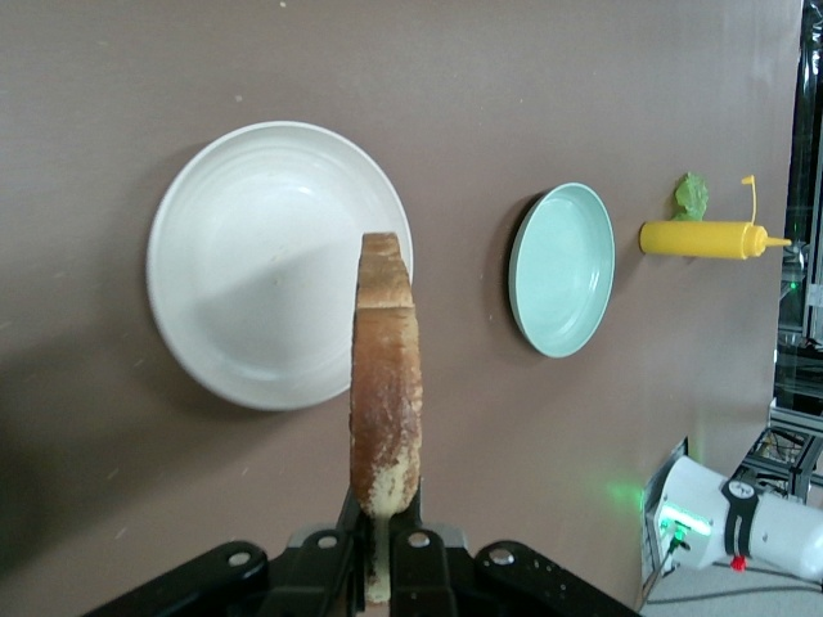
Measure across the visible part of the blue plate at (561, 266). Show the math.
True span: about 20.1 cm
Edge pixels: (561, 185), (561, 356)
Span in the image = 356 - 185 = 171 px
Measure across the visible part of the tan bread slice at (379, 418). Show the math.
True span: about 1.7 cm
Edge pixels: (350, 418), (419, 418)
Span in the image = 419 - 350 = 69 px
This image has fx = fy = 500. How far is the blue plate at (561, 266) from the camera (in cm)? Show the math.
Distance = focal length * true span / span in the image = 500 * 20.1 / 171 = 58.8 cm
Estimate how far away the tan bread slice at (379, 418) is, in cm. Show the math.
Distance = focal length * true span / span in the image = 500 * 1.7 / 69 = 12.3 cm
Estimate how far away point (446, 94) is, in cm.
45.9
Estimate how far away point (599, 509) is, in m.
0.784
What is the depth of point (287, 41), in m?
0.354
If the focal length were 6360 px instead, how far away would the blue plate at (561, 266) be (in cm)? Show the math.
Distance = focal length * true span / span in the image = 6360 * 20.1 / 171 = 747.6 cm
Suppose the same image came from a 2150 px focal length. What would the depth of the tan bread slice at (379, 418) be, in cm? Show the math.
Distance = focal length * true span / span in the image = 2150 * 1.7 / 69 = 53.0 cm
